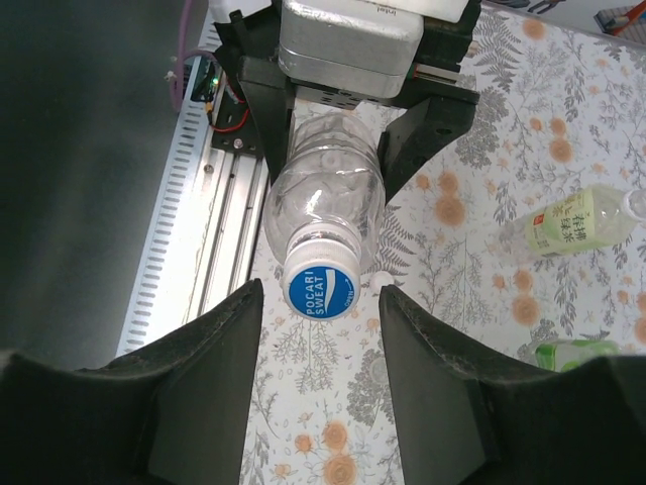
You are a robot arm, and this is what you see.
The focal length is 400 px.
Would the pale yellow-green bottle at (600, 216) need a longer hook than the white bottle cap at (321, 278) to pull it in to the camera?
yes
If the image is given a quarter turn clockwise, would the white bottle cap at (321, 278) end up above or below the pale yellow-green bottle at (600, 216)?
above
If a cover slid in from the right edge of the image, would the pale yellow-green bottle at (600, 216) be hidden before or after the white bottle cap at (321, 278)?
before
